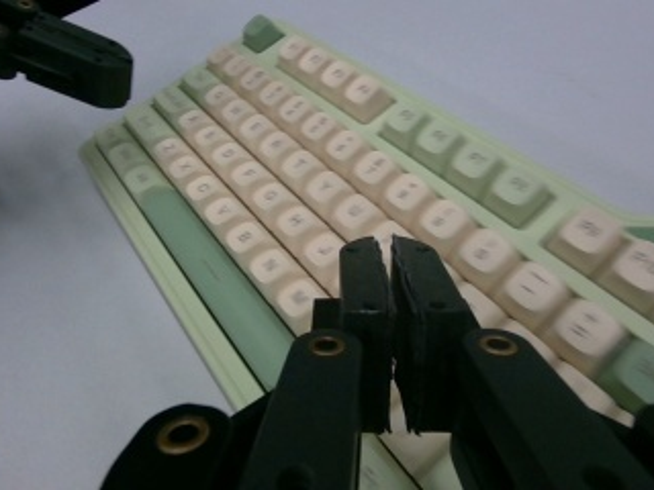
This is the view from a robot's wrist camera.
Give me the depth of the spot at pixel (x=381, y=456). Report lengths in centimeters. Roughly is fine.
Roughly 12 centimeters.
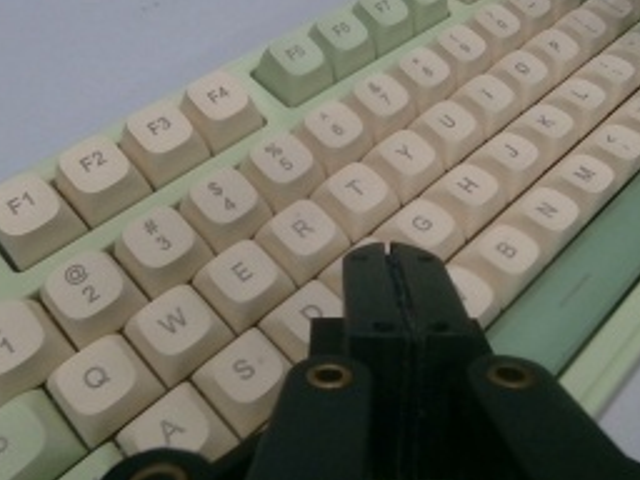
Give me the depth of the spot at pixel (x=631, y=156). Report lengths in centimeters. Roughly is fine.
Roughly 15 centimeters.
